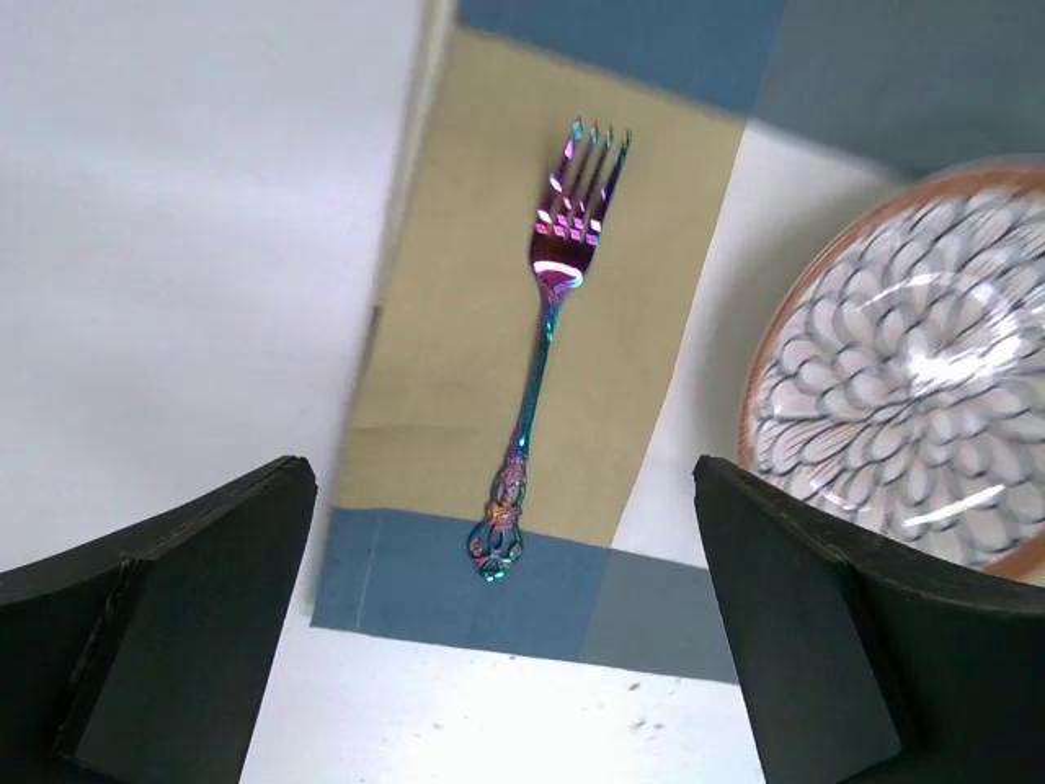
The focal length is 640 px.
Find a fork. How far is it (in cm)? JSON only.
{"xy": [572, 211], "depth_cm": 25.4}
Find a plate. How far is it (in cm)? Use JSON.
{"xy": [893, 400], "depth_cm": 29.7}
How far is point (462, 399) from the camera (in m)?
0.273
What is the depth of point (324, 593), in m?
0.295
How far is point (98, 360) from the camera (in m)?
0.252
